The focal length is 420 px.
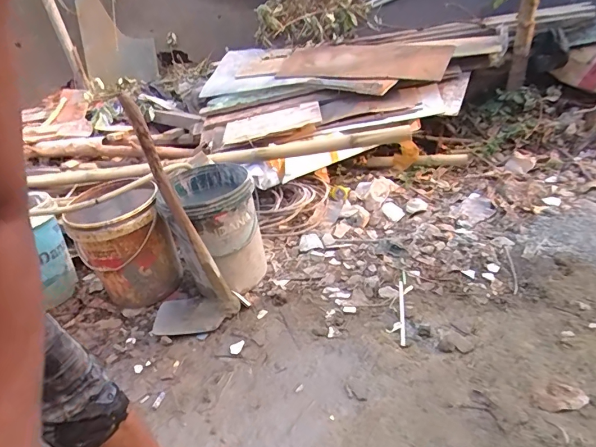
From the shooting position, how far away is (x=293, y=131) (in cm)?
191.4

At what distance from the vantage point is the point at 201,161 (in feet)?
5.797

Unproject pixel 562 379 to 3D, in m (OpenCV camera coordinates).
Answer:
(0.637, 0.376, 1.004)

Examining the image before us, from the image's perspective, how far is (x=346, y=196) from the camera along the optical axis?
1.832 metres

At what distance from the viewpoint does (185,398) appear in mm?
1089

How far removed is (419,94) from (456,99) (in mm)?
187

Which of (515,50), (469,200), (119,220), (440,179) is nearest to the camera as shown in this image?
(119,220)

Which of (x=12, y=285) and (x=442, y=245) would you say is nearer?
(x=12, y=285)

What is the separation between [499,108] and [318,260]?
56.52 inches

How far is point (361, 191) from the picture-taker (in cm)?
178.5

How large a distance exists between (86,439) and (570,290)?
1.280 m

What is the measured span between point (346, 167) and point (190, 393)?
48.88 inches

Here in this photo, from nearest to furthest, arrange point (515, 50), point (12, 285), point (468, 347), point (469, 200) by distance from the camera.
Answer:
point (12, 285) → point (468, 347) → point (469, 200) → point (515, 50)

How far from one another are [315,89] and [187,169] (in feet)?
2.955

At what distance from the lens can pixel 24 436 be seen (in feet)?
1.051

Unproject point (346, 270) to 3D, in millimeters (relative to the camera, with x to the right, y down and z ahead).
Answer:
(167, 164, 1438)

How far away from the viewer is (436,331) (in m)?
1.180

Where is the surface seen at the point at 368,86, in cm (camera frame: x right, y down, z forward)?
(31.6, -61.1, 185.6)

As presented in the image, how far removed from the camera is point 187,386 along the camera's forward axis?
1.120 meters

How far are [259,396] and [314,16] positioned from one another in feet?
6.161

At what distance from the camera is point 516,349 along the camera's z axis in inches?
42.73

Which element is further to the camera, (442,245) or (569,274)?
(442,245)

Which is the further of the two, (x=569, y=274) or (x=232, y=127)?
(x=232, y=127)
